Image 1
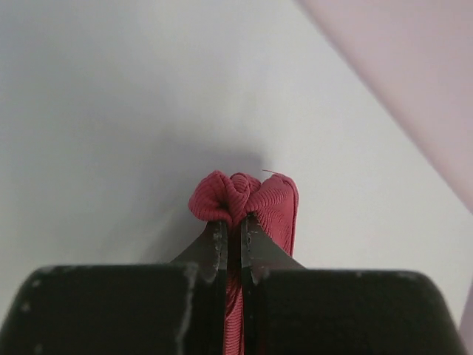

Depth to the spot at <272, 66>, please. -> 17.3 cm
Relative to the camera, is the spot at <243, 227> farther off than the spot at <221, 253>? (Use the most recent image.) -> yes
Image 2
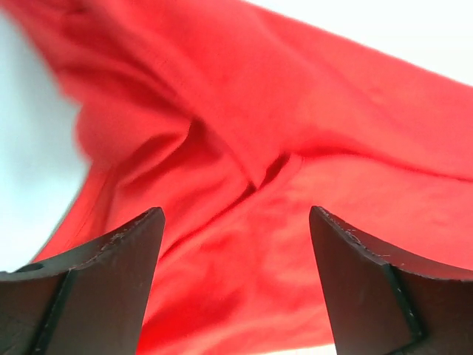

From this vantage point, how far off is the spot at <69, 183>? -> 15.2 cm
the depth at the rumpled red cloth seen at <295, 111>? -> 17.9 cm
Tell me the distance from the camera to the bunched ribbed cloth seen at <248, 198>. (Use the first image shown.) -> 12.9 cm
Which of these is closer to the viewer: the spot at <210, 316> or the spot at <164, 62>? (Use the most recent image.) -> the spot at <164, 62>
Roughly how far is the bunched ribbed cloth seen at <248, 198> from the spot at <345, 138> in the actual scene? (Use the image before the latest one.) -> 13.7 cm
